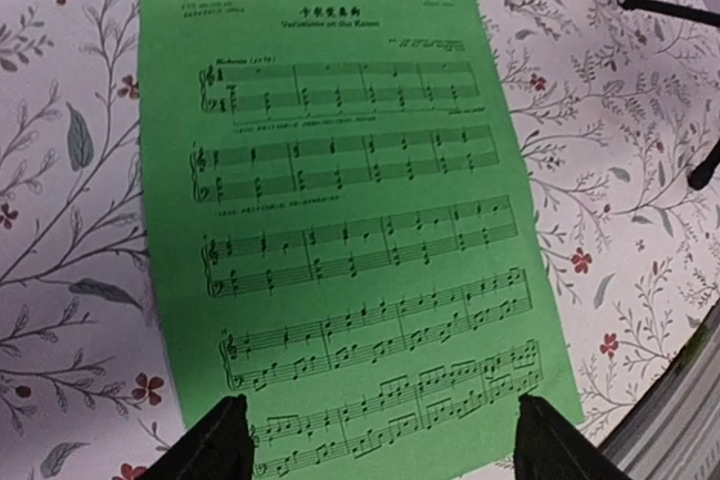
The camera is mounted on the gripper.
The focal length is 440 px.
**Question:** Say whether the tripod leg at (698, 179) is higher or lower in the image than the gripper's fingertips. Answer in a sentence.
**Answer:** The tripod leg at (698, 179) is higher in the image.

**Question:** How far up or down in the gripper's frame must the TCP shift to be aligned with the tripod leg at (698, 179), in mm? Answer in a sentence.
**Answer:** The up/down offset of the tripod leg at (698, 179) from the tool axis, in the tool frame, is 35 mm down.

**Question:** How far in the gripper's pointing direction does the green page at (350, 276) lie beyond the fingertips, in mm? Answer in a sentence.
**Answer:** Looking down the gripper's axis, the fingertips are behind the green page by 107 mm.

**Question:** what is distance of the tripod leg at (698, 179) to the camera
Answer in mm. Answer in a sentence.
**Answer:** As far as I can tell, the tripod leg at (698, 179) is 322 mm from the camera.

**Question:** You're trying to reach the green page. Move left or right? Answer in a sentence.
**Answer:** Relative to the end effector, the green page falls on the left.

